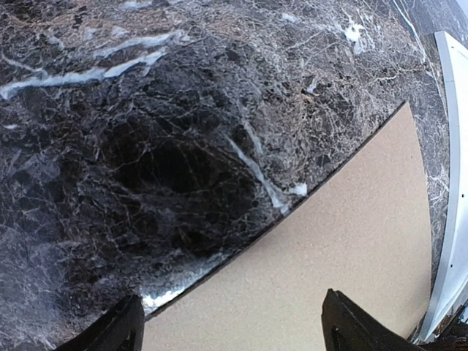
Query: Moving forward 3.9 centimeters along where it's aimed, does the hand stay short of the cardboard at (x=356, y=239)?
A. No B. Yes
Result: B
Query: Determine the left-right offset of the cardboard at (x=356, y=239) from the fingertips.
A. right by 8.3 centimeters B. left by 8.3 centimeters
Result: A
